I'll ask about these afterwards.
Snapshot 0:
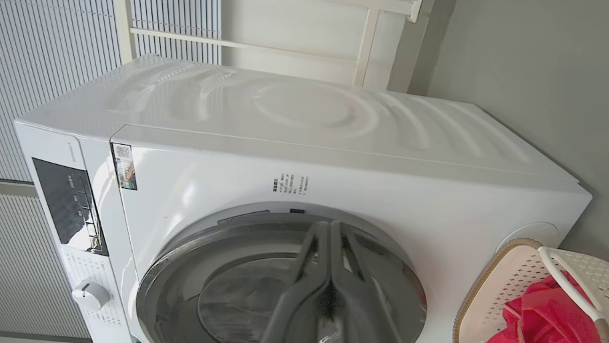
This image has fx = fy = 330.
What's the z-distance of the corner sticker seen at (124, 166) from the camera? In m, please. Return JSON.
{"answer_m": 0.412}

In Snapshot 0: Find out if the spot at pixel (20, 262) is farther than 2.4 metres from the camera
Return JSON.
{"answer": false}

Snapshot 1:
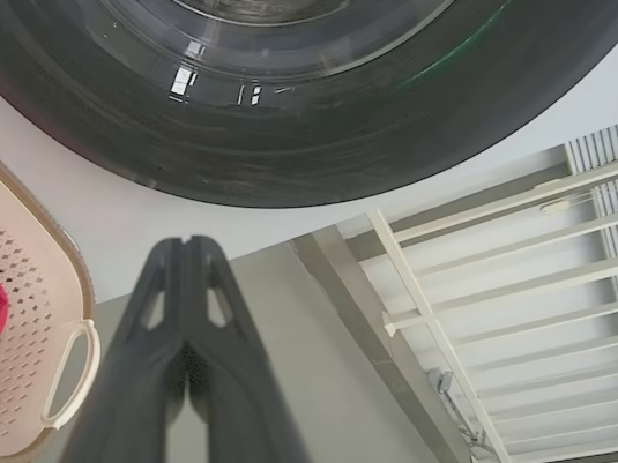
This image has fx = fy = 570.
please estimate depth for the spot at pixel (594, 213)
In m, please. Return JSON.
{"answer_m": 1.730}

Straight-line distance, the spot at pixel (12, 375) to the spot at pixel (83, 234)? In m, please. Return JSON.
{"answer_m": 0.138}

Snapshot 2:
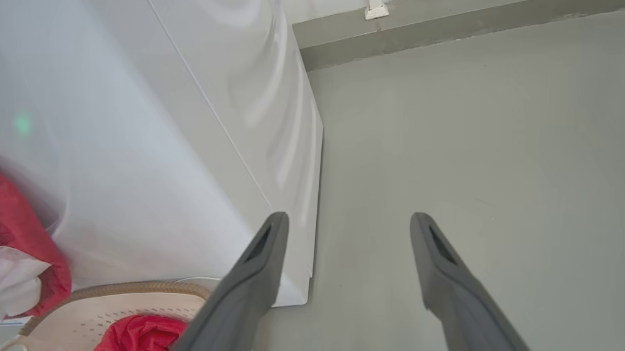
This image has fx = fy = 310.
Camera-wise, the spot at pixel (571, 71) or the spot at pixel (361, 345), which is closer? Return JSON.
{"answer": "spot at pixel (361, 345)"}

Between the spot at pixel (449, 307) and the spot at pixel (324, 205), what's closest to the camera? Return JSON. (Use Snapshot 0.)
{"answer": "spot at pixel (324, 205)"}

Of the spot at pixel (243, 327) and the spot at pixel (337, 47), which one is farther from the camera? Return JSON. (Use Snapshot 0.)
{"answer": "spot at pixel (337, 47)"}

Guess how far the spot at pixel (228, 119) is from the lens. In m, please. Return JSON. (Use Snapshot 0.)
{"answer_m": 0.490}

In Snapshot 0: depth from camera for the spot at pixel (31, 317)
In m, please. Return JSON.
{"answer_m": 1.934}

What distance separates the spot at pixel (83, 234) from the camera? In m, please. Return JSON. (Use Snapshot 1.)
{"answer_m": 0.517}

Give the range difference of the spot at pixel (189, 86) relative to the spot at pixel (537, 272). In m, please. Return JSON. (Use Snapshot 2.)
{"answer_m": -0.134}

